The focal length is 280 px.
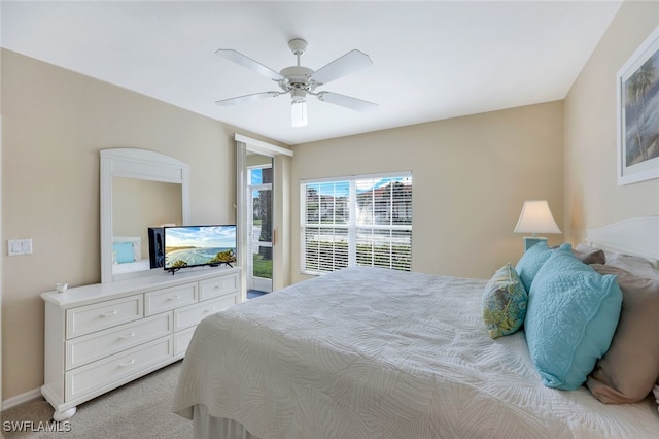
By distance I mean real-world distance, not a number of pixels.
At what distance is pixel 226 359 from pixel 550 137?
142 inches

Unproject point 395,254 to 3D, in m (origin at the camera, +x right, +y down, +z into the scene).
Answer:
(0.93, 0.48, 3.93)

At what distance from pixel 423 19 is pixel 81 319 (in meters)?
3.05

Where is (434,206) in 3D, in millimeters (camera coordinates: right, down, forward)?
(1326, -163, 3572)

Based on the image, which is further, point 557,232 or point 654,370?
point 557,232

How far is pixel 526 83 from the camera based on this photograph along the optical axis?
2.58 metres

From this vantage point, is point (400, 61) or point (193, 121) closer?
point (400, 61)

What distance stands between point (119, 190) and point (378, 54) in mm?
2541

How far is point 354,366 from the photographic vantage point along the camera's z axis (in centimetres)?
110

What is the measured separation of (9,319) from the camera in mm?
2018

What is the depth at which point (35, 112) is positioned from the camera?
213cm

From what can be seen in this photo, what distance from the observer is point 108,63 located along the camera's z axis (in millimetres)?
2205

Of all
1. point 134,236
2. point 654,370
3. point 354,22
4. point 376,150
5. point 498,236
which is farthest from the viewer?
point 376,150

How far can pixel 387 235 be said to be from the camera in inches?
158

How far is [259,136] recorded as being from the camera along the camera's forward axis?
413 centimetres

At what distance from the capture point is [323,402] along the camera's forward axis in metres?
1.09

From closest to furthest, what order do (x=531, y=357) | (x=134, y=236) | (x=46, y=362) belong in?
1. (x=531, y=357)
2. (x=46, y=362)
3. (x=134, y=236)

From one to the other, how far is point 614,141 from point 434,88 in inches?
55.5

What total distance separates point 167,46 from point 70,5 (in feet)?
1.66

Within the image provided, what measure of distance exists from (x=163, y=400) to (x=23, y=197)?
5.98 feet

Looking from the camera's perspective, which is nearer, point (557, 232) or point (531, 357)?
point (531, 357)

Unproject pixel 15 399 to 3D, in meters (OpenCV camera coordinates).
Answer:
(-2.26, 1.29, 2.03)

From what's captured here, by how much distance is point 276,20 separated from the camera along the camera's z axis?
1729 millimetres
